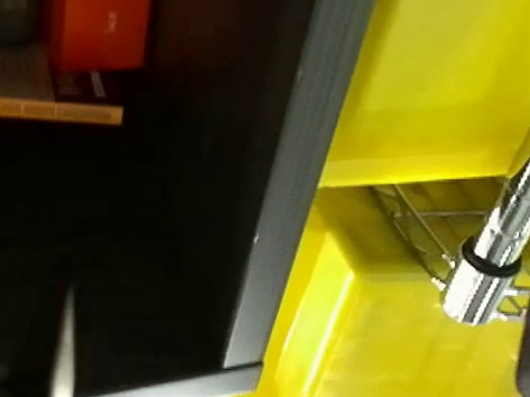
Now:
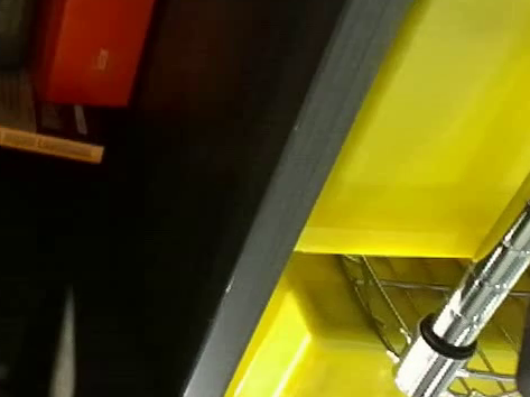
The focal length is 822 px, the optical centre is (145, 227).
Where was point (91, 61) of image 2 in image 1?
[100, 24]
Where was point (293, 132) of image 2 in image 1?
[300, 64]
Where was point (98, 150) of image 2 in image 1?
[117, 112]
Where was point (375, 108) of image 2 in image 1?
[387, 32]
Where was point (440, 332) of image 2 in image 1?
[483, 253]
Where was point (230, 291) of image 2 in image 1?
[260, 232]
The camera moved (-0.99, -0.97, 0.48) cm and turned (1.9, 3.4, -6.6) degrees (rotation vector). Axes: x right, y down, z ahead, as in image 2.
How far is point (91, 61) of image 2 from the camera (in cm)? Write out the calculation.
Same point in image 1: (100, 24)
Lens distortion: small
Without the rotation = (100, 24) rotated by (-1.9, -3.4, 6.6) degrees = (74, 45)
Parallax in x = 74 − 91 = -17 px
Pixels from centre = 74 − 145 = -71 px
Depth = (focal length × move right − pixels from centre × move ahead) ÷ parallax = (822 × (-0.99) − (-71) × 0.48) ÷ (-17) = (-813.78 − (-34.08)) ÷ (-17) = -779.7 ÷ (-17) = 45.9 cm
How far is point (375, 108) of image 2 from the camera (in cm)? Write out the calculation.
Same point in image 1: (387, 32)
Lens distortion: small
Without the rotation = (387, 32) rotated by (-1.9, -3.4, 6.6) degrees = (352, 89)
Parallax in x = 352 − 375 = -23 px
Pixels from centre = 352 − 145 = 207 px
Depth = (focal length × move right − pixels from centre × move ahead) ÷ parallax = (822 × (-0.99) − 207 × 0.48) ÷ (-23) = (-813.78 − 99.36) ÷ (-23) = -913.14 ÷ (-23) = 39.7 cm
